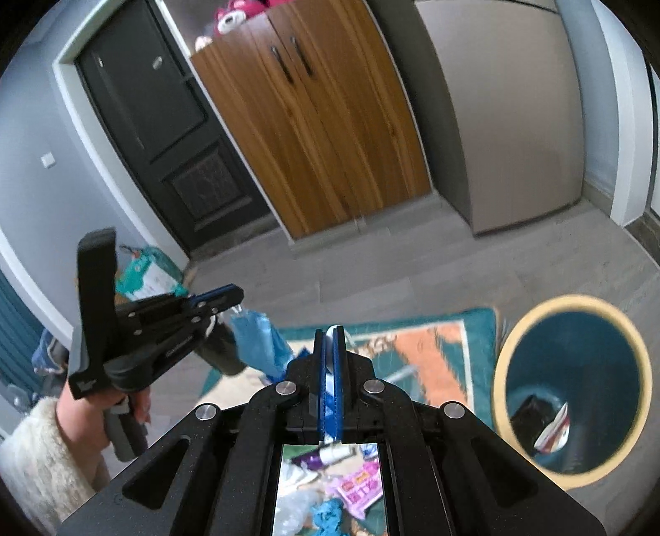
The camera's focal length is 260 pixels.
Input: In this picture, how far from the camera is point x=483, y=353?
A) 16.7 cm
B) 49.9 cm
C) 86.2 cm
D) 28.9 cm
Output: D
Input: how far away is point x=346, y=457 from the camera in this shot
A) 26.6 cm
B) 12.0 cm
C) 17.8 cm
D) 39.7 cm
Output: A
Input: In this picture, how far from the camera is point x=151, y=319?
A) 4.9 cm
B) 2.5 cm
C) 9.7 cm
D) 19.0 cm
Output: D
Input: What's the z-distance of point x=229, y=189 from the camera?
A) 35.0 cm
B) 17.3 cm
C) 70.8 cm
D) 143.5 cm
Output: D
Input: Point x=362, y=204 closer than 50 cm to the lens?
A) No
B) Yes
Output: A
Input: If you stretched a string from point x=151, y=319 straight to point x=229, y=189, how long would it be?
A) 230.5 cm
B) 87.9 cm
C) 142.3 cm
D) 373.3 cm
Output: C
